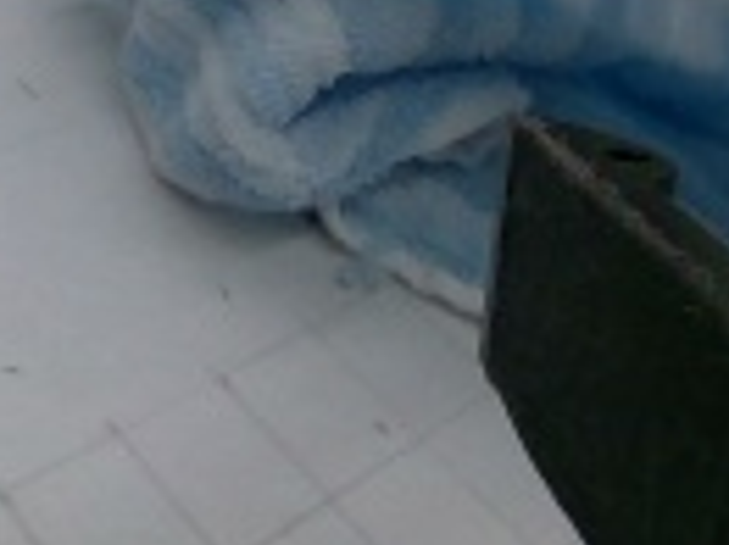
**Question:** Please tell me the depth of the towel at x=464, y=8 as seen from the camera. Roughly is fine. It may not be in the frame, in which case answer 'can't see it'.
**Answer:** 212 mm

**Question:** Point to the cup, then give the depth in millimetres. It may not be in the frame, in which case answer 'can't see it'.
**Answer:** can't see it

